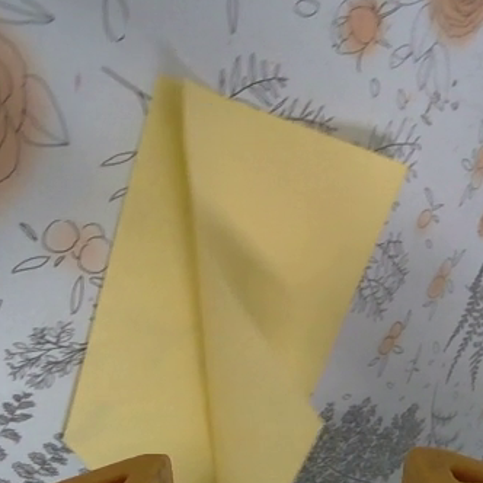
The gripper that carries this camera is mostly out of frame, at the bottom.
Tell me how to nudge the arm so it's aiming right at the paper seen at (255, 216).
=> left 0.009 meters, up 0.013 meters
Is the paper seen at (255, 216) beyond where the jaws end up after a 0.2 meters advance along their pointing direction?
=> nope
